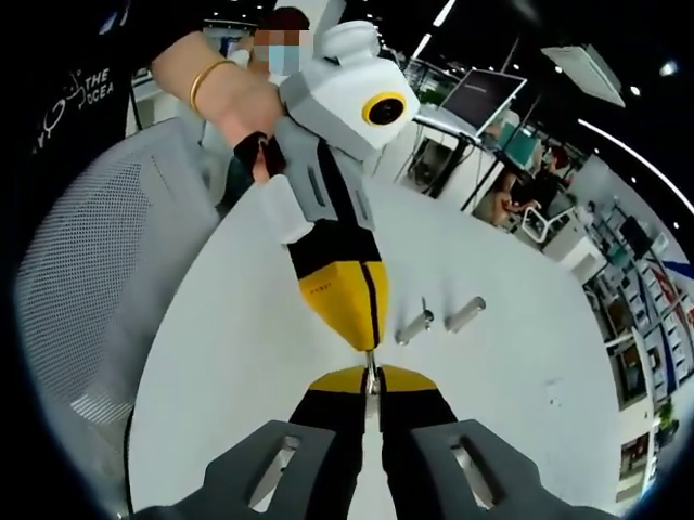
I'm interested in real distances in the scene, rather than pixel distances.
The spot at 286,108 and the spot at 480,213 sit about 247.5 cm from each other.
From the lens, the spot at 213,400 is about 15.4 cm away.
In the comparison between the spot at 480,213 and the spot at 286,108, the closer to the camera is the spot at 286,108.
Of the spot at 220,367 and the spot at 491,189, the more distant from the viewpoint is the spot at 491,189.
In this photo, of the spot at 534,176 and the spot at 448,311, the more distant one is the spot at 534,176.
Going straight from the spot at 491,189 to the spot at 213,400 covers 243.1 cm.
